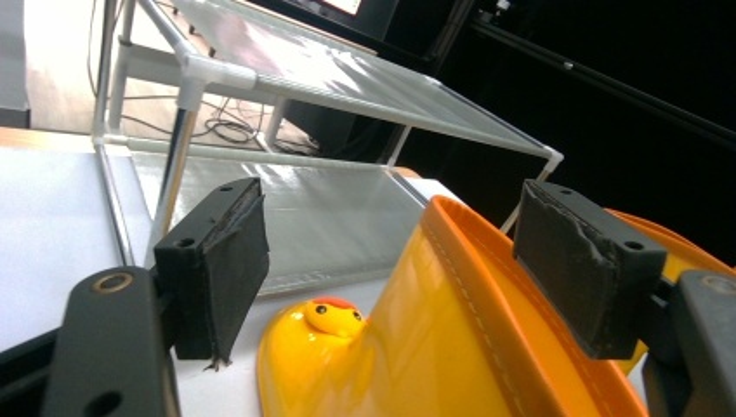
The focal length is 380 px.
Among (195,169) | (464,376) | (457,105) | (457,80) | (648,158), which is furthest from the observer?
(457,80)

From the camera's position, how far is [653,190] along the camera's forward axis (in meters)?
1.109

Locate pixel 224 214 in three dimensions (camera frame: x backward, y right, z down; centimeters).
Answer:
(-9.0, -3.4, 0.1)

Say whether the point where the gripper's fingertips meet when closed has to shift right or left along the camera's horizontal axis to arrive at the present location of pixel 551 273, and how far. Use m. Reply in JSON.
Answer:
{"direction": "right", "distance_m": 0.041}

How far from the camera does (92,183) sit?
36.0 cm

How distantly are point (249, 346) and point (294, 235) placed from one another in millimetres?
160

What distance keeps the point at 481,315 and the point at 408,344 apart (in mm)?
39

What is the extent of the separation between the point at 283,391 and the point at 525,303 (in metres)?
0.170

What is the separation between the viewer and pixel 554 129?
1317mm

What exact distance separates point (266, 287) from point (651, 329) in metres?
0.312

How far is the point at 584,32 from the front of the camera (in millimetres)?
1250

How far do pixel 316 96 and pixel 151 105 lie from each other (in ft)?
7.021

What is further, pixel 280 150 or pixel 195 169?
pixel 280 150

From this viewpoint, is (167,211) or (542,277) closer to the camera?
(542,277)

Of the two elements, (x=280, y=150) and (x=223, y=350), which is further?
(x=280, y=150)

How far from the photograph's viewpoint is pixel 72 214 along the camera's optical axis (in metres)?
0.318

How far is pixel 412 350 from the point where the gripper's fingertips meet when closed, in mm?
71

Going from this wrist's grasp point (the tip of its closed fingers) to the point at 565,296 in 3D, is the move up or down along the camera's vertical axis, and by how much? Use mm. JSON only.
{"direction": "down", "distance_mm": 25}

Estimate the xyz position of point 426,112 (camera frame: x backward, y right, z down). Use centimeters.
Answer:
(-37.8, 5.8, -9.7)

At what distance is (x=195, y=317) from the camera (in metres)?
0.081

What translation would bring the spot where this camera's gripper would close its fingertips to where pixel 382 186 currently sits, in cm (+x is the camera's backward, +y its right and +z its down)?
(-55.3, 2.1, -3.4)

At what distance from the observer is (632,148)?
3.751ft

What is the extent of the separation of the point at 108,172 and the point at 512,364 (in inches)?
16.23

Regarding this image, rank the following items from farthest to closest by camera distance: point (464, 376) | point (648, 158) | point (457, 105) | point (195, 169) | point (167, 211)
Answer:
point (648, 158), point (457, 105), point (195, 169), point (167, 211), point (464, 376)

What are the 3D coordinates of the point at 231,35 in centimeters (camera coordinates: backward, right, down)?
(-29.6, -10.8, -13.7)

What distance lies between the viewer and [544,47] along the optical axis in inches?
52.83

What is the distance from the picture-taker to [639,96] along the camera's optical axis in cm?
110.5
